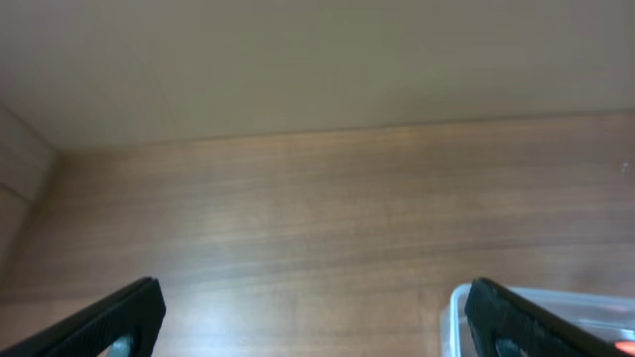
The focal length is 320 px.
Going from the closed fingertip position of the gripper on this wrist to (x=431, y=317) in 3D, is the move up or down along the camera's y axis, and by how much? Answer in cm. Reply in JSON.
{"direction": "down", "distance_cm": 14.5}

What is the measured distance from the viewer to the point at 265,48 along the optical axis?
419mm

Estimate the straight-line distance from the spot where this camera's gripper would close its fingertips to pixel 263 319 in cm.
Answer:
37.9

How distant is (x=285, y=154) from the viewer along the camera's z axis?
0.57 meters

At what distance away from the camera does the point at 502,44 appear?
430mm

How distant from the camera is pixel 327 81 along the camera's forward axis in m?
0.48

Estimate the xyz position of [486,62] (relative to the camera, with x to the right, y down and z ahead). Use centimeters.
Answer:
(24.1, -16.8, 45.8)

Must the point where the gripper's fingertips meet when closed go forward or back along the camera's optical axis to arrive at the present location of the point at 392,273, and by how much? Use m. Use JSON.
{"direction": "forward", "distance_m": 0.354}

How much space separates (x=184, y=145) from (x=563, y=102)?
26.42 inches

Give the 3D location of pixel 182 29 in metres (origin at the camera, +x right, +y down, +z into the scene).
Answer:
(-0.167, -0.185, 0.393)

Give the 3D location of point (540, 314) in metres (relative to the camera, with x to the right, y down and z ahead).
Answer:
(0.048, 0.029, 0.069)

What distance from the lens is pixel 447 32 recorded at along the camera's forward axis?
410 mm

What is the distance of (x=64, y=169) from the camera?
601mm

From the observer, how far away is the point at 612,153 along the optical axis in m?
0.51

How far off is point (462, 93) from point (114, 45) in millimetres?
504

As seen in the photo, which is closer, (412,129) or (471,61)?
(471,61)

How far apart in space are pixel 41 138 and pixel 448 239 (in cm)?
71.1

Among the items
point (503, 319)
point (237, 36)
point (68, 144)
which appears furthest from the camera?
point (68, 144)

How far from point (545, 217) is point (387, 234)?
23.3cm

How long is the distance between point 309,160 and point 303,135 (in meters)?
0.06

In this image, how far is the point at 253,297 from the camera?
45.0cm

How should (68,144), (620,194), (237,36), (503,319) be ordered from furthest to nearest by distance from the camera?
(68,144) → (620,194) → (237,36) → (503,319)

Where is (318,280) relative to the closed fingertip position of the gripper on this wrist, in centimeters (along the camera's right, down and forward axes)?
(0.2, 10.7, 35.9)

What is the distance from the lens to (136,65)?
439mm

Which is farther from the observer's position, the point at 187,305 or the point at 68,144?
the point at 68,144

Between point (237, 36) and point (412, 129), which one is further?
point (412, 129)

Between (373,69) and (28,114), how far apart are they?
552mm
